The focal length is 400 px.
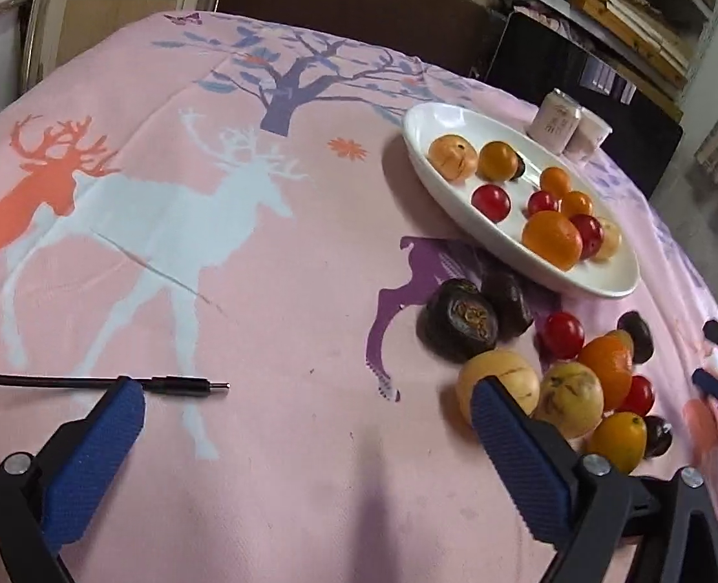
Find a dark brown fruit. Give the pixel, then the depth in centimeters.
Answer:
(459, 321), 19.7 centimeters

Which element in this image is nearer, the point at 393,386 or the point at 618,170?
the point at 393,386

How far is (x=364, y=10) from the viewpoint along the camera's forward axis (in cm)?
97.9

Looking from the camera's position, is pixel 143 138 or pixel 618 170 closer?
pixel 143 138

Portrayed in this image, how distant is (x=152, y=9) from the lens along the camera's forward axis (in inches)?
32.48

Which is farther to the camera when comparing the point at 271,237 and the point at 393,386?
the point at 271,237

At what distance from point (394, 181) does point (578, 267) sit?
17.5 cm

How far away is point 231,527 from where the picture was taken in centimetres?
11.5

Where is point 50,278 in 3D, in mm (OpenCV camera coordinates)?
(-139, -4, 141)

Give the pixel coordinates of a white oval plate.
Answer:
[611,289]

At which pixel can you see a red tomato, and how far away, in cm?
(564, 333), 22.2 cm

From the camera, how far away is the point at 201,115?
0.269 metres

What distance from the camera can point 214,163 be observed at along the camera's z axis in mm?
237

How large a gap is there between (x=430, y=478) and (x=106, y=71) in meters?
0.401

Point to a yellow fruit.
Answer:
(501, 376)

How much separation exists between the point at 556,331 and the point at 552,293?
0.211 ft

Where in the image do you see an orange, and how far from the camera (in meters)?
[611,362], 0.197 meters

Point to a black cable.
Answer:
[21, 378]

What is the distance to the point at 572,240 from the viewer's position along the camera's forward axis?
24.9 centimetres

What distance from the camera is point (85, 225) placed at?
16.7 centimetres

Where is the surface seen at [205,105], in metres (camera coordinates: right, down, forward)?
(-0.123, -0.154, 0.285)

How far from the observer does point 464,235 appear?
0.285 metres

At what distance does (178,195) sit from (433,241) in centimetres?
16.7
